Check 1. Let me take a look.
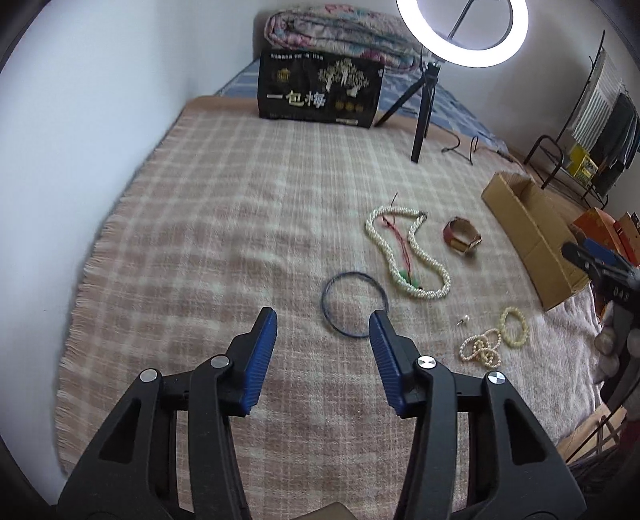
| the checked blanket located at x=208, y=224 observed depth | 0.26 meters. |
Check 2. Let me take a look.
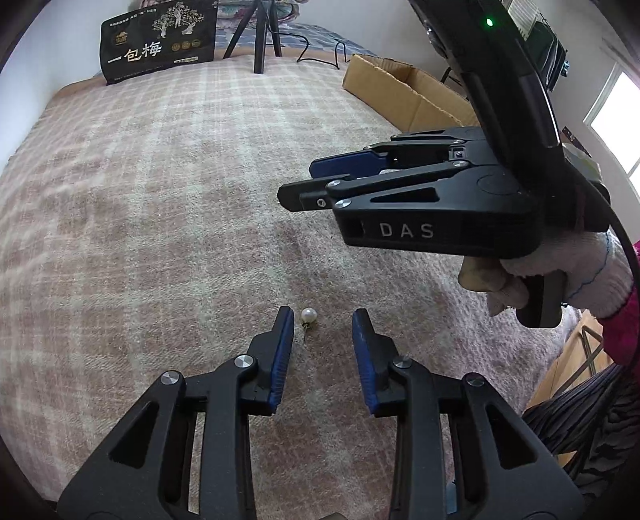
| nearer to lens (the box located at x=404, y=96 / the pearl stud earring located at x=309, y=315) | The pearl stud earring. |
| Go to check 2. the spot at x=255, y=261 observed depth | 0.15 meters. |
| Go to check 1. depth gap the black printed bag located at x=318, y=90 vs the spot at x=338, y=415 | 0.22 meters. |
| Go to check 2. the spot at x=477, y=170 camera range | 0.07 meters. |
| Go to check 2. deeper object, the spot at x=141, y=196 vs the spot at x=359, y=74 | The spot at x=359, y=74. |
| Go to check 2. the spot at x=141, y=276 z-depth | 0.12 meters. |
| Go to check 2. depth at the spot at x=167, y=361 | 0.10 meters. |
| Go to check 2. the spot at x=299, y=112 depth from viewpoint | 0.25 meters. |
